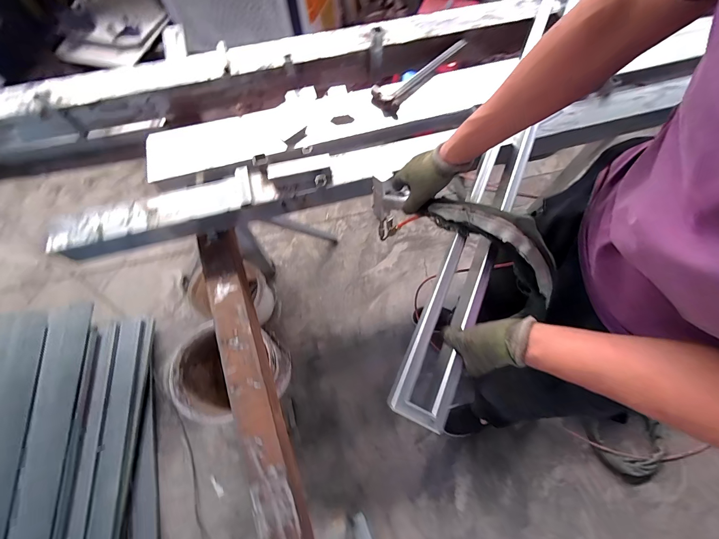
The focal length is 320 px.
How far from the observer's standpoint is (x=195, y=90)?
2.847ft

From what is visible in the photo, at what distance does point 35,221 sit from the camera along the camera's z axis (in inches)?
62.11

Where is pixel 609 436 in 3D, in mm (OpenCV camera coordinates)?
(919, 613, 1162)

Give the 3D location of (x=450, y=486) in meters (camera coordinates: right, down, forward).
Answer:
(0.336, 0.799, 1.163)

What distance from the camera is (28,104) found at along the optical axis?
2.604 ft

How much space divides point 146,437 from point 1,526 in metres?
1.029

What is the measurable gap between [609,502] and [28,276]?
2516mm

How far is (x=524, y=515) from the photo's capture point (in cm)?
110.5

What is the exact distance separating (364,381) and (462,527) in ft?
1.876

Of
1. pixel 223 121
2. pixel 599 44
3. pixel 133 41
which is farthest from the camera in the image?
pixel 133 41

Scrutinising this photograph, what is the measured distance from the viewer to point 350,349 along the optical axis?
4.281 feet

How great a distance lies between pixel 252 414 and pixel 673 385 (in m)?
0.661

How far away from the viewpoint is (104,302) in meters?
1.336

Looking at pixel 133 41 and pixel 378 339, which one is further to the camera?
pixel 133 41

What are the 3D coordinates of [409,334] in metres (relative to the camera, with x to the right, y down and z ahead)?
(0.207, 0.269, 1.317)

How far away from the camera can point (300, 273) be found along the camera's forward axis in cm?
145.8

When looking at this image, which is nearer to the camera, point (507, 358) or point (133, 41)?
point (507, 358)

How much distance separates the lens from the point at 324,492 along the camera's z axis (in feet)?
3.620

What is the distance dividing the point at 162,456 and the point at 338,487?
68.6 cm

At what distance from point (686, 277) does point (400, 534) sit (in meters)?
1.243

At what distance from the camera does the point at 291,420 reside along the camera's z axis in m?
1.219

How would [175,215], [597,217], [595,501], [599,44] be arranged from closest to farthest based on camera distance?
1. [599,44]
2. [597,217]
3. [175,215]
4. [595,501]

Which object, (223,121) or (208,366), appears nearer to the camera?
(223,121)
